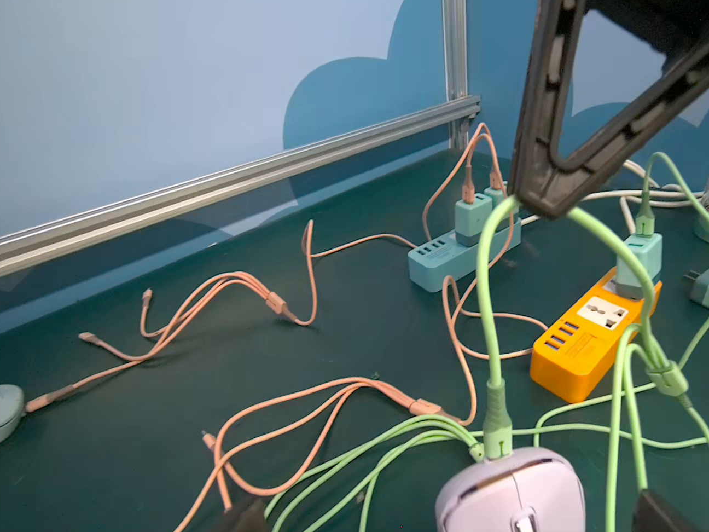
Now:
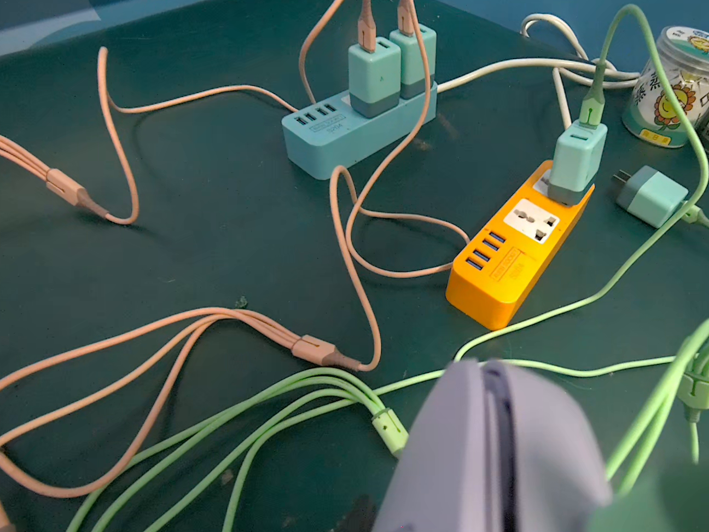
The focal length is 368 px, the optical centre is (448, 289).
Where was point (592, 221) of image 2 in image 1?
[668, 314]
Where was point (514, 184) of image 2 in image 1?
[587, 286]
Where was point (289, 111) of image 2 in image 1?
[412, 247]
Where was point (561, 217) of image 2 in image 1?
[630, 309]
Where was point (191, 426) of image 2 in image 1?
[337, 456]
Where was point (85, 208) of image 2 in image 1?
[284, 315]
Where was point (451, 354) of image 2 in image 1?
[534, 419]
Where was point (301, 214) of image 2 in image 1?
[417, 316]
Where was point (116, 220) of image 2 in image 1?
[301, 323]
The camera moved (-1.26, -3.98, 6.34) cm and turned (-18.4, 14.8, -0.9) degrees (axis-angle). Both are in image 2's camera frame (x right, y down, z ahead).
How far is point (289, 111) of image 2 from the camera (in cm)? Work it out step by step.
Same point in image 1: (412, 247)
Lens distortion: small, but non-square pixels can throw off triangulation
Depth by eye ≈ 35.1 cm
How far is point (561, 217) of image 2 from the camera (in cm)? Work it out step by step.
Same point in image 1: (630, 309)
Lens distortion: small
With the camera's turn undone = (630, 309) rotated by (18.4, -14.8, 0.9) degrees = (527, 193)
Shift in x = 527 - 561 = -34 px
Pixels from centre = 527 - 448 = 79 px
Depth = (focal length × move right - pixels from centre × move ahead) / shift = (368 × (-1.26) - 79 × 6.34) / (-34) = (-463.68 - 500.86) / (-34) = -964.54 / (-34) = 28.4 cm
